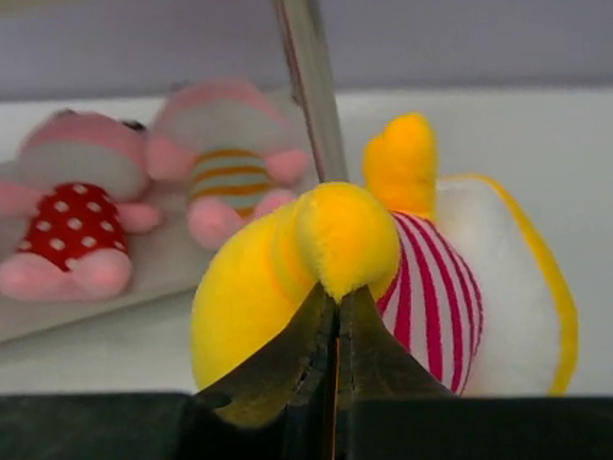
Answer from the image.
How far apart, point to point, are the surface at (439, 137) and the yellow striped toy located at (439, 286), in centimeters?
around 49.2 cm
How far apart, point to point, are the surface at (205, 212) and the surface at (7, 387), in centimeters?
around 27.2 cm
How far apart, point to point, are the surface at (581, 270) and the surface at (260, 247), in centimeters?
around 44.7 cm
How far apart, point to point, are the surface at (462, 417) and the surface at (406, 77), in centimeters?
around 67.1 cm
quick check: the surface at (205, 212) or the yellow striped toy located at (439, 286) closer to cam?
the yellow striped toy located at (439, 286)
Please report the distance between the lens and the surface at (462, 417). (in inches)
around 1.3 in
